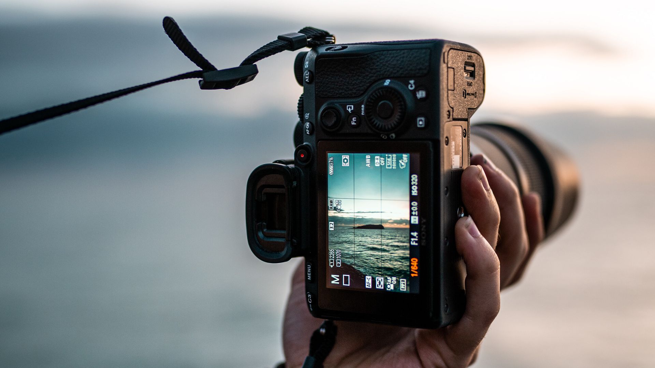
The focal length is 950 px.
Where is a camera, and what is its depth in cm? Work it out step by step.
Location: (390, 181)
Endpoints: (308, 306), (476, 52)
Apparent size = sqrt((476 - 308)^2 + (306 - 52)^2) = 305 px
Actual size: about 13.0 cm
Distance from the camera = focal length * actual size / apparent size = 950 * 13.0 / 305 = 40.5 cm
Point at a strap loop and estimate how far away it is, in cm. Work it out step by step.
Location: (228, 77)
Endpoints: (199, 83), (259, 71)
Apparent size = sqrt((259 - 199)^2 + (83 - 71)^2) = 61 px
Actual size: about 2.6 cm
Distance from the camera = focal length * actual size / apparent size = 950 * 2.6 / 61 = 40.5 cm
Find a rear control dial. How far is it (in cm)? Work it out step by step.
Location: (385, 109)
Endpoints: (383, 132), (387, 87)
Apparent size = sqrt((387 - 383)^2 + (132 - 87)^2) = 45 px
Actual size: about 1.9 cm
Distance from the camera = focal length * actual size / apparent size = 950 * 1.9 / 45 = 40.1 cm
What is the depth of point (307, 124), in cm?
42.0
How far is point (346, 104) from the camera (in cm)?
41.0
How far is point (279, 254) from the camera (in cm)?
41.6
